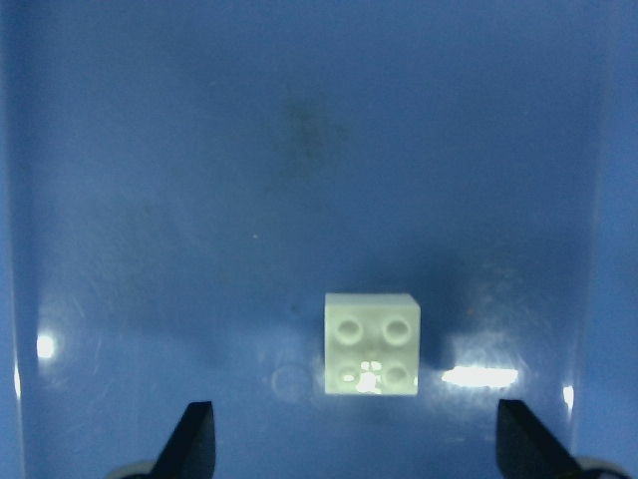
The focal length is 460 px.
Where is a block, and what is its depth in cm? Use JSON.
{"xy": [373, 329], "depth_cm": 16.6}
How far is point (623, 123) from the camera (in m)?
0.176
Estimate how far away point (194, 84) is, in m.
0.186
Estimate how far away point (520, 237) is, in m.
0.192
